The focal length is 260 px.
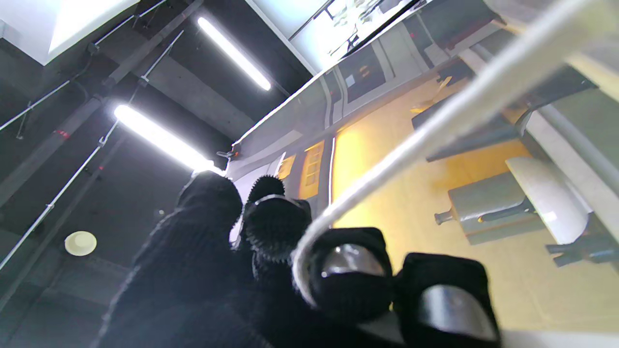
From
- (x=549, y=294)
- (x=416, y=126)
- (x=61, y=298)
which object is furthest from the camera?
(x=61, y=298)

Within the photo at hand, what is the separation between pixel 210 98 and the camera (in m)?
3.406

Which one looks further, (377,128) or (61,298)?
(61,298)

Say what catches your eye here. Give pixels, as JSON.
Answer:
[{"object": "lace", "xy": [434, 130]}]

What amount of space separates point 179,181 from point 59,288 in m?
1.319

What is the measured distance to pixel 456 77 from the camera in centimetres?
56.2

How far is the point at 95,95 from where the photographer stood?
7.928ft

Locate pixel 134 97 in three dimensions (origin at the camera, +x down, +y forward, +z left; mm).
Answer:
(-957, 2788, 1754)

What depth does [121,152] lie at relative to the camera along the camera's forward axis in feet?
8.384

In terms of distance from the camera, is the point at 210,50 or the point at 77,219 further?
the point at 210,50

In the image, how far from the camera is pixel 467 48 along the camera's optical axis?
585mm

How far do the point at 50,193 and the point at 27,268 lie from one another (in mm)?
577

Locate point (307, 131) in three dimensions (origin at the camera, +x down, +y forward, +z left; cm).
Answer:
(-17.6, 83.6, -2.3)

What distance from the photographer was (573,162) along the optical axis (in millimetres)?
350

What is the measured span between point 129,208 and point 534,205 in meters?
2.975

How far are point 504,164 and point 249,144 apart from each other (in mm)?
881

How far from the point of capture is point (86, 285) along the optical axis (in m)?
2.140

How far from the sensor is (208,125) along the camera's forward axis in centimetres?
336.3
